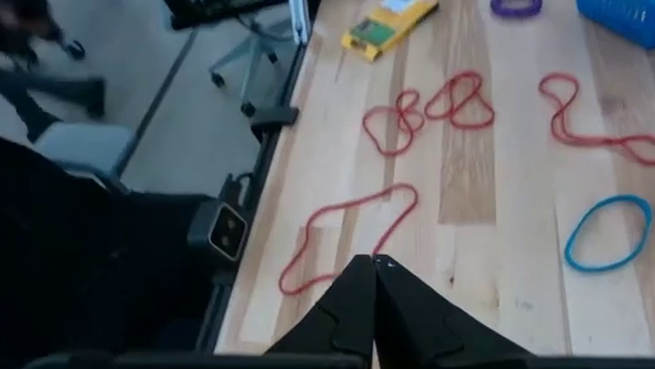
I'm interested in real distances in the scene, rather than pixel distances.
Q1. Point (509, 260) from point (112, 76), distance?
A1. 297.8 centimetres.

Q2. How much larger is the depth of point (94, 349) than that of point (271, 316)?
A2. 29.4 centimetres.

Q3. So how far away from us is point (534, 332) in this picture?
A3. 27.5 centimetres.

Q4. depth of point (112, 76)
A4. 273.4 centimetres.

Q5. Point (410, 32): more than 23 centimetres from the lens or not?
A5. Yes.

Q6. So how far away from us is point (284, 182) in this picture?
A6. 44.1 centimetres.

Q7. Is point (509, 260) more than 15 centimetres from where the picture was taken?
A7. Yes.

